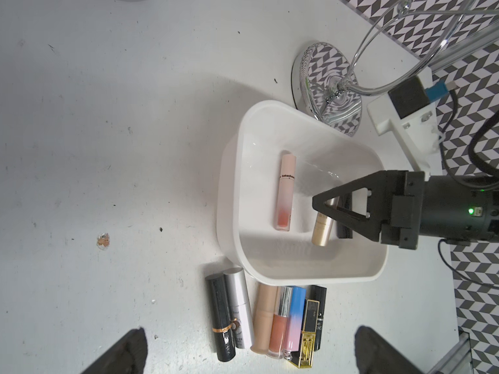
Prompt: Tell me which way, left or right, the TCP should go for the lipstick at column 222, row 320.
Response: left

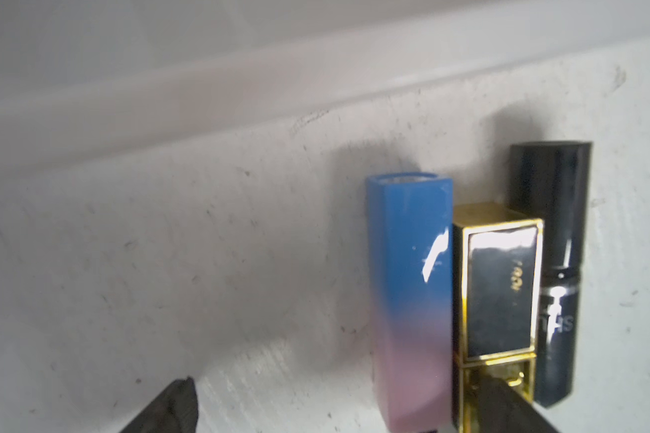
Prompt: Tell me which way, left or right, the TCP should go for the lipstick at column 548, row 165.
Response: right

